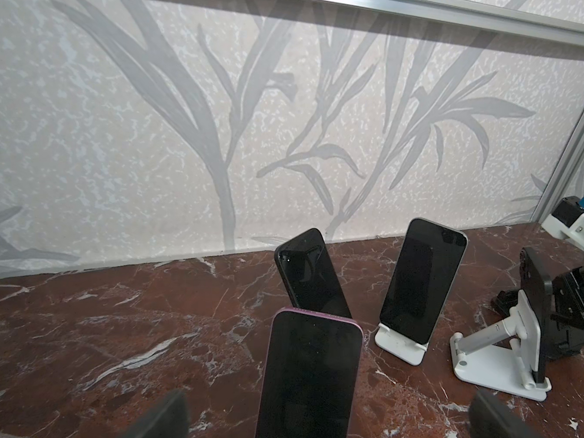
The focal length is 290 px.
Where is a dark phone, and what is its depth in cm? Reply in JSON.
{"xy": [433, 248], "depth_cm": 35.9}
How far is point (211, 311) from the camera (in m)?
0.42
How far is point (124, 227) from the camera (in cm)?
49.3
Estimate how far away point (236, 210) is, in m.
0.54
